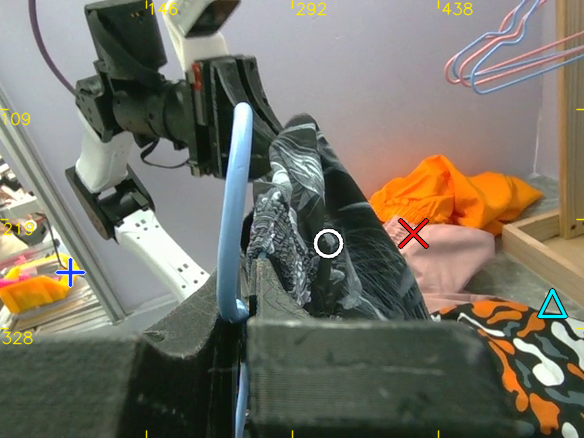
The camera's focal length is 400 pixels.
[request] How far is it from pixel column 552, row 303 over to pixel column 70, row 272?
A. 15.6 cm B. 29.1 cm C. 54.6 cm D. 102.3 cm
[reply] D
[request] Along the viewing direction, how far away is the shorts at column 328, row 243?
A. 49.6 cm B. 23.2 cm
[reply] B
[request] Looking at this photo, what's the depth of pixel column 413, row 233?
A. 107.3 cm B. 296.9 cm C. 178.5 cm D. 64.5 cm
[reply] D
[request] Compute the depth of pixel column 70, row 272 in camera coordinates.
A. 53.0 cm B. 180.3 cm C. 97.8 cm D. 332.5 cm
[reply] C
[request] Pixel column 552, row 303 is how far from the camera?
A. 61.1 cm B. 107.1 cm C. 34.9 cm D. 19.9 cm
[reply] A
